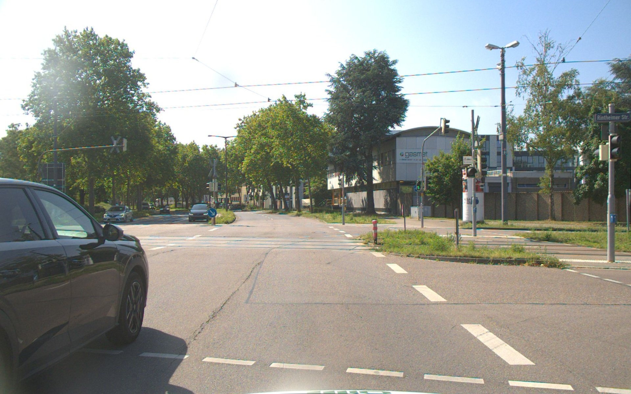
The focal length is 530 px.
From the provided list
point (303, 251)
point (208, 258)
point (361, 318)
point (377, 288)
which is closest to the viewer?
point (361, 318)

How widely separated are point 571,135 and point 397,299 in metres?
36.2

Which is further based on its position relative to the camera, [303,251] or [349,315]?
[303,251]

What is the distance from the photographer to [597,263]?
12.5 meters

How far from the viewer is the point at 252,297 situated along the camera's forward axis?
8369mm

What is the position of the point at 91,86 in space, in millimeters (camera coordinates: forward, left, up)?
(51759, 22398, 10014)

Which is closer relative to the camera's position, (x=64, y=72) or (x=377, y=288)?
(x=377, y=288)

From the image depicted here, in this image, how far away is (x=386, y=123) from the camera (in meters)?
58.5

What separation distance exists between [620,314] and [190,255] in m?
10.6

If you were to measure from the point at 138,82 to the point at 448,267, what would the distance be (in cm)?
4837

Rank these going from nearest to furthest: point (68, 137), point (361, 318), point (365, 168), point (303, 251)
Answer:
1. point (361, 318)
2. point (303, 251)
3. point (68, 137)
4. point (365, 168)

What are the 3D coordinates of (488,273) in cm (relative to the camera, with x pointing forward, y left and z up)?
(1101, -348, -158)

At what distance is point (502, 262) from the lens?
491 inches

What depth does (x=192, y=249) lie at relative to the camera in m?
16.9

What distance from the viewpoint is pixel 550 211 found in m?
41.0

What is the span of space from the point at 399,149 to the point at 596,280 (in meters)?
50.2

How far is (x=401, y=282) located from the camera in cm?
987

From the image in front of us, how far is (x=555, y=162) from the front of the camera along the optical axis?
130 ft

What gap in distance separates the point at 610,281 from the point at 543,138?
106ft

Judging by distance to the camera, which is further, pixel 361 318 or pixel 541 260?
pixel 541 260

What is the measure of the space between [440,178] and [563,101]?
12.3m

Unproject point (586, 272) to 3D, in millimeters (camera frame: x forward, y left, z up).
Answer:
(11234, -5623, -1585)

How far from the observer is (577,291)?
356 inches
